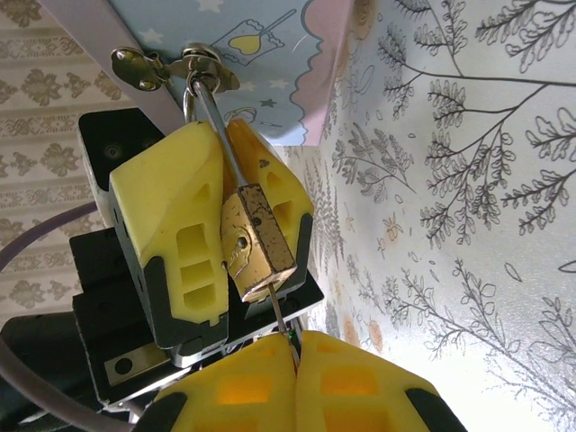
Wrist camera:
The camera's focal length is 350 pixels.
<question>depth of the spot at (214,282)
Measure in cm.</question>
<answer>11.4 centimetres or so.</answer>
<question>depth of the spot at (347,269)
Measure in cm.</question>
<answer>22.9 centimetres or so.</answer>
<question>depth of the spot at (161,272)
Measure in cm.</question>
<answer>10.0 centimetres or so.</answer>
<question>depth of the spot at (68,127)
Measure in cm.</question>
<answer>70.5 centimetres or so.</answer>
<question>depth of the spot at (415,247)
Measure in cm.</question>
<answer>13.1 centimetres or so.</answer>
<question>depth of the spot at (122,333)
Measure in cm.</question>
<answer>13.8 centimetres or so.</answer>
